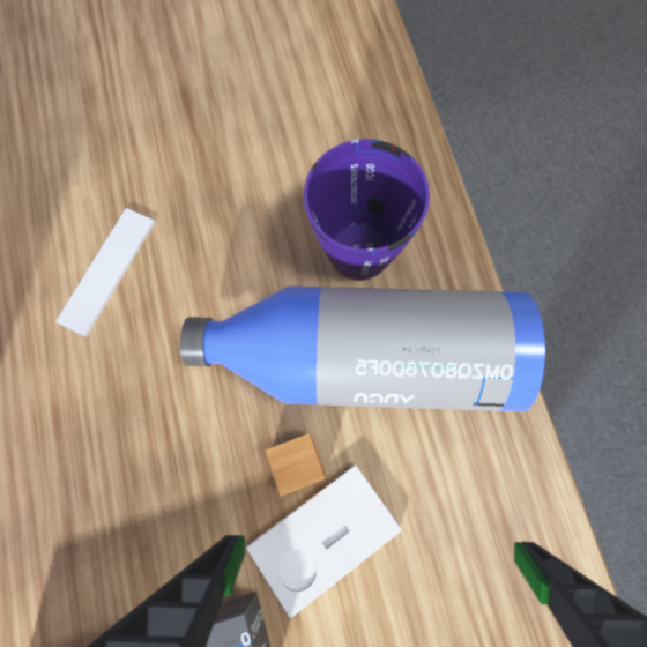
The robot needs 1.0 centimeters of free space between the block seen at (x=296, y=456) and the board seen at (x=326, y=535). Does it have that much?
No
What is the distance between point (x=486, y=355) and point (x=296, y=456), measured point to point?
12.1 centimeters
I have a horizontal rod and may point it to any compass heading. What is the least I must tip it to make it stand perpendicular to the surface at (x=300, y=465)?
90 deg
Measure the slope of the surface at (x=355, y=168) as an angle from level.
82 deg
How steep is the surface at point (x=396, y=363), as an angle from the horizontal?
25 deg
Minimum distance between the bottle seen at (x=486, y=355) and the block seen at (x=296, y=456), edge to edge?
1.7 centimeters
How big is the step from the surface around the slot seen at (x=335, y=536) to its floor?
0.4 centimeters
